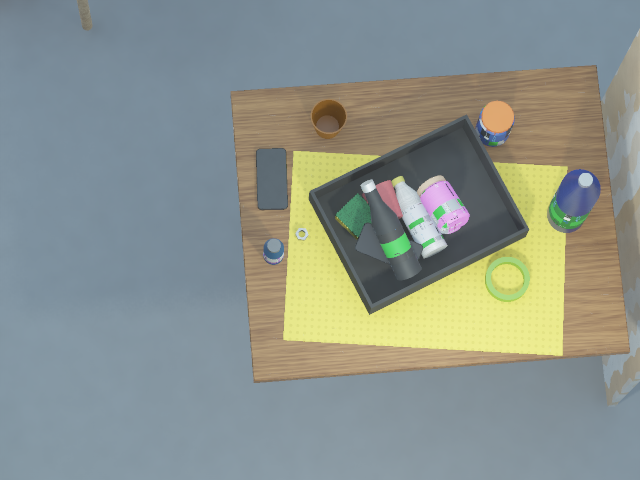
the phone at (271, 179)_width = 0.2 feet
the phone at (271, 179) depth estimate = 17.3 feet
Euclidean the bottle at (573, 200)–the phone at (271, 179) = 2.3 feet
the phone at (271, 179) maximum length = 0.5 feet
